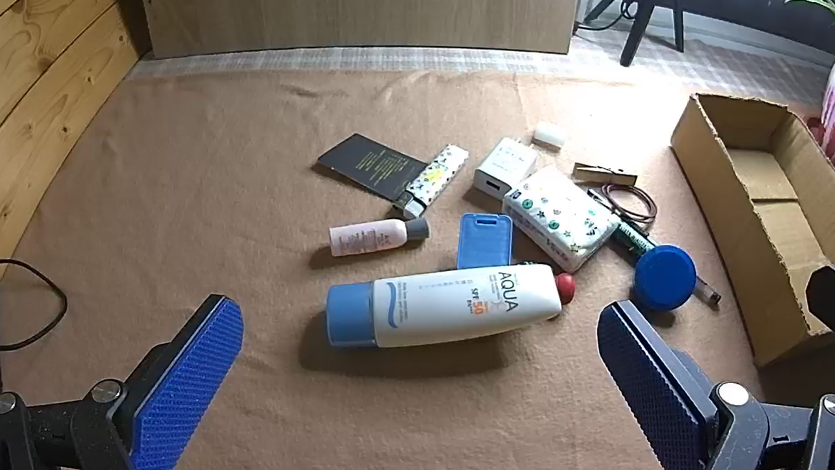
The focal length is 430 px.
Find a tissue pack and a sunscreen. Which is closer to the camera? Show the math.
Tissue pack: at (559, 217), depth ≈ 29.6 cm
Sunscreen: at (447, 306), depth ≈ 24.4 cm
Depths: 24.4 < 29.6
Closer: sunscreen
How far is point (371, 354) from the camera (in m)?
0.254
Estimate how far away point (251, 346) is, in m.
0.252
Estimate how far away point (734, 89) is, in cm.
48.9
